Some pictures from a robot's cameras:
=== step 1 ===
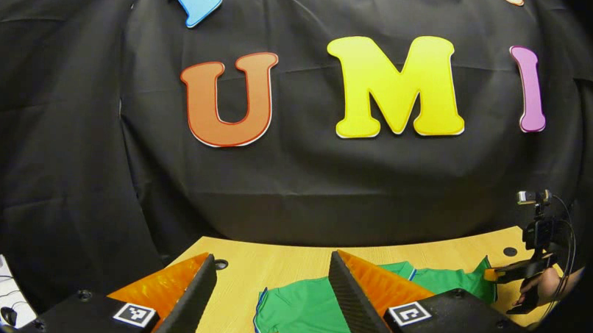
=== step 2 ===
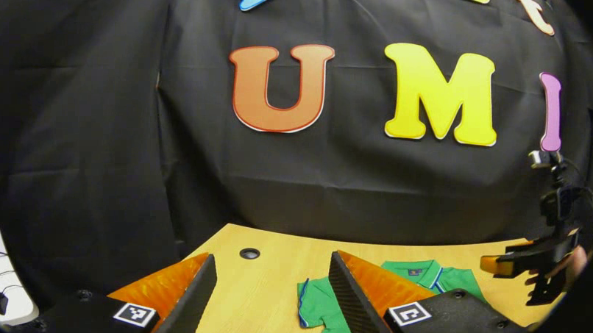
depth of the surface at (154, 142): 0.61 meters
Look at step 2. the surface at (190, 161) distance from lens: 0.66 meters
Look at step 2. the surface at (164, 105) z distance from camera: 0.62 meters
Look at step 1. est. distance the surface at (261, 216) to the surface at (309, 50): 0.53 meters
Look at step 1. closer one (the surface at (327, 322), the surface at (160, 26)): The surface at (327, 322)
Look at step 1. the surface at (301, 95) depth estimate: 0.57 meters
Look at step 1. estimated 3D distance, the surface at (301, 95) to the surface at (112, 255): 0.80 meters
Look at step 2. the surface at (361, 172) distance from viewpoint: 0.59 meters
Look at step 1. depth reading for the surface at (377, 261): 0.51 meters
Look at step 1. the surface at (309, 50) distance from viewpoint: 0.54 meters
